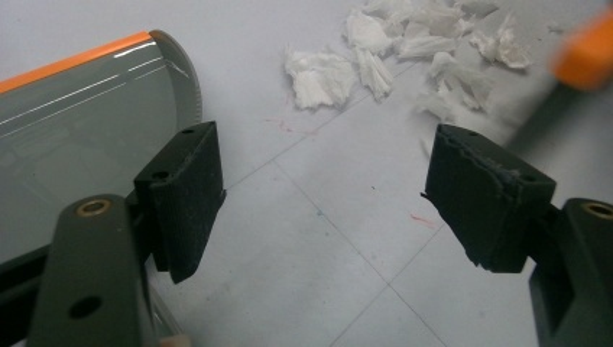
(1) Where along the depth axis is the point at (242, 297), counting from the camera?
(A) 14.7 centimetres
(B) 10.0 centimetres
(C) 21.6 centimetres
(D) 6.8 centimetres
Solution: (A) 14.7 centimetres
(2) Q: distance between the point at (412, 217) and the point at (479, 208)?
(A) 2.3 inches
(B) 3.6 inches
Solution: (B) 3.6 inches
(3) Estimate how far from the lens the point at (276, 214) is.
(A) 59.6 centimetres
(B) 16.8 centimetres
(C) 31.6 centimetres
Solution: (B) 16.8 centimetres
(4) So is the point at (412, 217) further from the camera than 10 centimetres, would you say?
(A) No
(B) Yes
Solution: (B) Yes
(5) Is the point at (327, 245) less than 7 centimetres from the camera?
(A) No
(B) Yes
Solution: (A) No
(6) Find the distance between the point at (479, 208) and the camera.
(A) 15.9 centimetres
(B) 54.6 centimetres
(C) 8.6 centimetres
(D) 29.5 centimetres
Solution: (C) 8.6 centimetres
